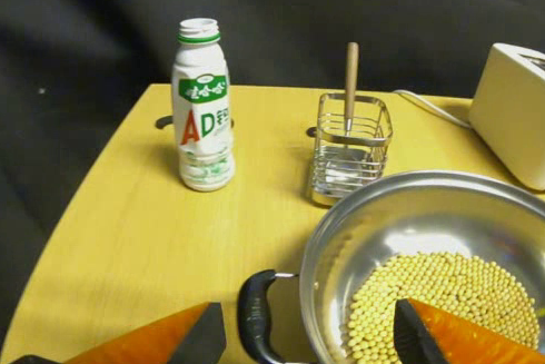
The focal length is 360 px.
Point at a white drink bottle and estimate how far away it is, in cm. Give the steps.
Location: (202, 137)
Edge pixels: (172, 106), (229, 103)
Apparent size = sqrt((229 - 172)**2 + (106 - 103)**2) = 57 px
True size ~ 5.4 cm
Distance from the camera = focal length * true size / apparent size = 360 * 5.4 / 57 = 34.1 cm
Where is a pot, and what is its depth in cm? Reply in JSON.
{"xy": [429, 209], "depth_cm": 32.5}
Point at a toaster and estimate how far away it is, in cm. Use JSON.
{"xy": [538, 112], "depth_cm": 41.9}
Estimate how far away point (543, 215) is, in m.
0.296
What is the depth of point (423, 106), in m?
0.652
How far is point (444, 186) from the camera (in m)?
0.323
